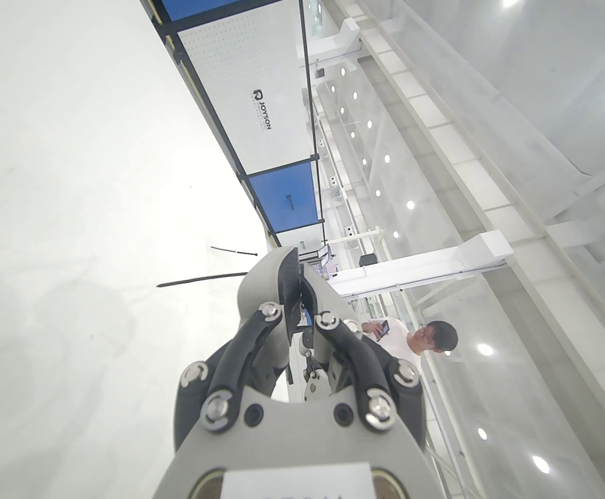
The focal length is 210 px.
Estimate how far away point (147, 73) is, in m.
0.250
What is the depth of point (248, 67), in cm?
149.1
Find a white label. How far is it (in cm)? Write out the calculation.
Position in the image: (334, 480)
Endpoints: (223, 481), (371, 481)
Apparent size = 371 - 223 = 148 px
Actual size ~ 3.3 cm
Depth = focal length * actual size / apparent size = 210 * 3.3 / 148 = 4.7 cm
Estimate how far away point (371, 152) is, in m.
4.965
